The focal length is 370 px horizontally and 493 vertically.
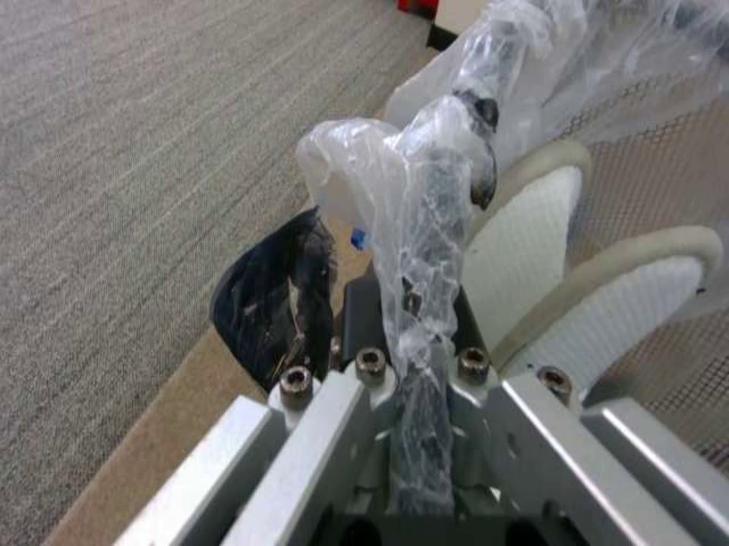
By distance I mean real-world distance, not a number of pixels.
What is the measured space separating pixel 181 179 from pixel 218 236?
129mm

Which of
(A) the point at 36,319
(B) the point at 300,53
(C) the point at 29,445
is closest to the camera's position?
(C) the point at 29,445

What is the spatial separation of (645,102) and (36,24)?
115.4 centimetres

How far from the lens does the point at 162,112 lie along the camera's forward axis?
72.1 cm

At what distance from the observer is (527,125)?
12.7cm

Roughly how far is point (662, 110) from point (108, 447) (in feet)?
1.637

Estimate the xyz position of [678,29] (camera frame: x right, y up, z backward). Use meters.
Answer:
(0.105, 0.062, -0.123)

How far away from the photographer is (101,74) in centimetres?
76.3

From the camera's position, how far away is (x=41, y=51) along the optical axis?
0.775m

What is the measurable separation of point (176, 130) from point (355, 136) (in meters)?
0.703

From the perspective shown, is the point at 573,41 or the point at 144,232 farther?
the point at 144,232

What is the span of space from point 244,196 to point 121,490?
37.0 cm

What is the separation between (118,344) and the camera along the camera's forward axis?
0.455m

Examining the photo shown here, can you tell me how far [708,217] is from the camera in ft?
0.510

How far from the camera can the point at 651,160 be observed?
0.153m

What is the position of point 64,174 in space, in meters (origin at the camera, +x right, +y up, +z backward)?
(-0.488, 0.122, -0.594)

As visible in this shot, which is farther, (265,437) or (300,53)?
(300,53)

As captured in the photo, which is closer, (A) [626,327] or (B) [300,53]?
(A) [626,327]

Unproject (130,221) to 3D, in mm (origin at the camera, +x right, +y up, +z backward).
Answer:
(-359, 62, -562)

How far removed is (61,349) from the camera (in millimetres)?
441

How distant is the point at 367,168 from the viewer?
0.111m

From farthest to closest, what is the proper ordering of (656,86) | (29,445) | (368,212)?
(29,445) → (656,86) → (368,212)

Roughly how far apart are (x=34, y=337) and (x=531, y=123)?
565 millimetres
